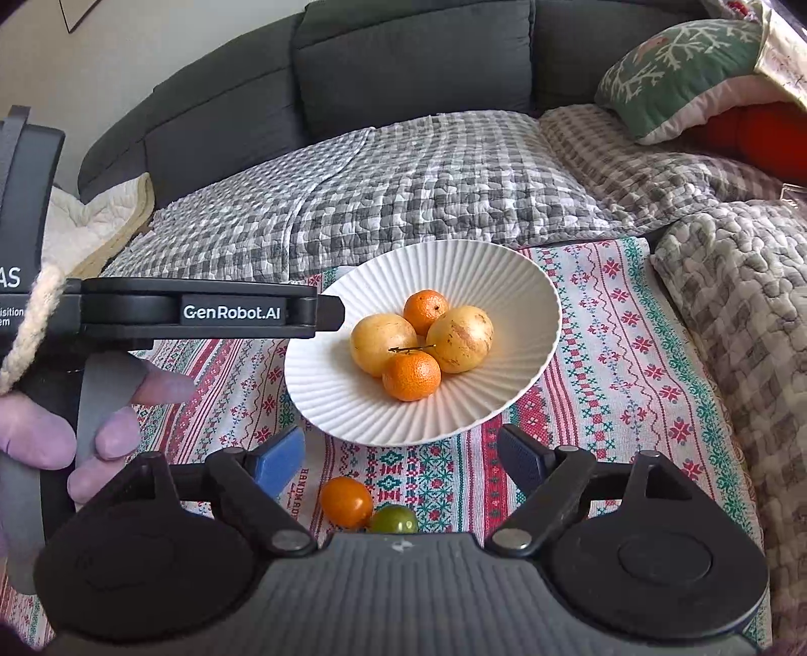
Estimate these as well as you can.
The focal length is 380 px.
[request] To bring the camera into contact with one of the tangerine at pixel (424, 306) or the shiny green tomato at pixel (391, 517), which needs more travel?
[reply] The tangerine.
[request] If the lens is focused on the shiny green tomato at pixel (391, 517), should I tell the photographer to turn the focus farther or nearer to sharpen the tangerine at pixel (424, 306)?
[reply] Farther.
